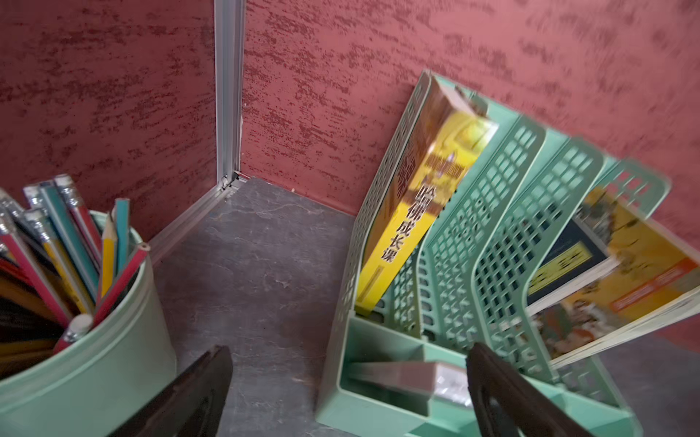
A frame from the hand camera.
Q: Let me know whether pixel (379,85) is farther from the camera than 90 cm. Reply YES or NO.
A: NO
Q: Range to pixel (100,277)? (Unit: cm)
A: 15.9 cm
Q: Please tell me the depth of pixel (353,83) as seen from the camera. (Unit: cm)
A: 40.3 cm
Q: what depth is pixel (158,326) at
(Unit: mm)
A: 184 mm
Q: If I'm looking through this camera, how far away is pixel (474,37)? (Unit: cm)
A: 34.2 cm
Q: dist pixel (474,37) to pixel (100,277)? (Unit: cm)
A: 47.0 cm
